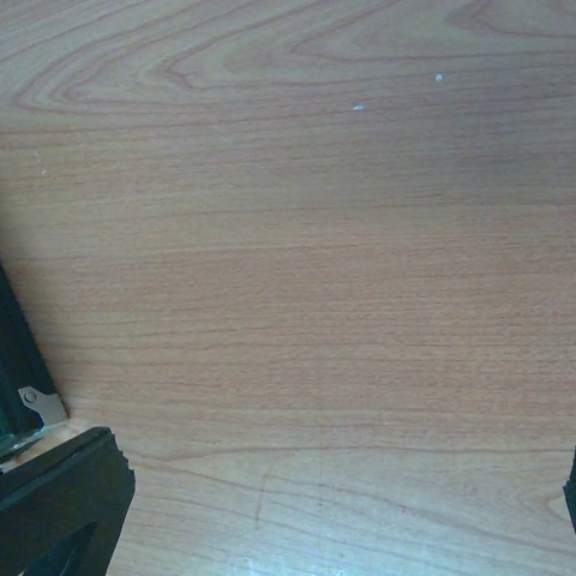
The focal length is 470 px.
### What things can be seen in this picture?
A wood-grain surface, dark gripper fingers at the lower edges, and part of a black object with a metal corner piece at the left.

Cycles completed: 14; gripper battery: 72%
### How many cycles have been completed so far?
14 cycles have been completed so far.

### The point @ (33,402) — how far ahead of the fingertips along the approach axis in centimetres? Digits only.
10.3

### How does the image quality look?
Slightly soft and grainy, with a dull cool tint

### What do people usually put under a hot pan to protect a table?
A trivet or heat-proof mat

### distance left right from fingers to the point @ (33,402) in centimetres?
left 15.1

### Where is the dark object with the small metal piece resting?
On the wood-grain surface

